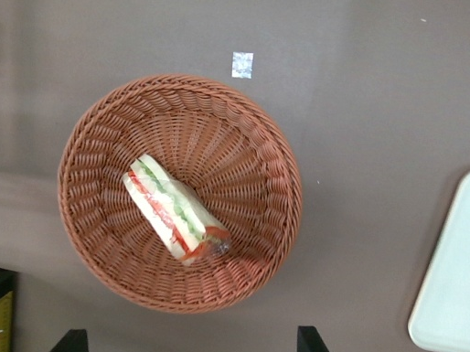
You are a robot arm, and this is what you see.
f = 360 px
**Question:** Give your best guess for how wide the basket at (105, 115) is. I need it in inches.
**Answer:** Approx. 11.4 in.

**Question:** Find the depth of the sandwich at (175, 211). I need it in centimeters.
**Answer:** Approx. 38.8 cm.

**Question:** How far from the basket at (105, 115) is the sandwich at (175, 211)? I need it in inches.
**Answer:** Approx. 5.4 in.

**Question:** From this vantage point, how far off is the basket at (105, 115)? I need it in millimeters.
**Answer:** Approx. 404 mm.

